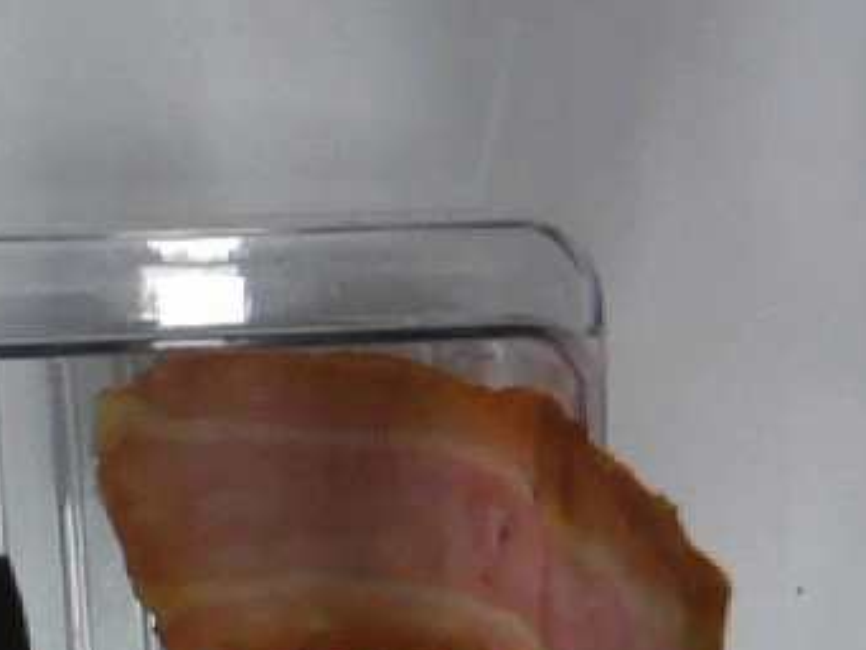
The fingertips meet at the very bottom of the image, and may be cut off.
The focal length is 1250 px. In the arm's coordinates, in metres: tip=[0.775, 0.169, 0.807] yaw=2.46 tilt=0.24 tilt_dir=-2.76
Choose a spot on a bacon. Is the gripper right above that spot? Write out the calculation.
Bacon: pixel (433, 567)
Going straight down, the gripper lands at: (469, 464)
Error right in the image ≈ -0.005 m
Error up in the image ≈ -0.017 m
Image right, in the arm's axes = (cos(yaw), sin(yaw)) = (cos(2.46), sin(2.46)) = (-0.777, 0.630)
Image up, in the arm's axes = (-sin(yaw), cos(yaw)) = (-0.630, -0.777)
Move = error right × image right + error up × image up = -0.005 × (-0.777, 0.630) + (-0.017) × (-0.630, -0.777) = (0.015, 0.010) m
Target = tip + move = (0.775, 0.169) + (0.015, 0.010) = (0.790, 0.179) m
Length of the move = √(0.015² + 0.010²) = 0.018 m
Lined up (within 0.02 m)? 0.018 < 0.02, so yes
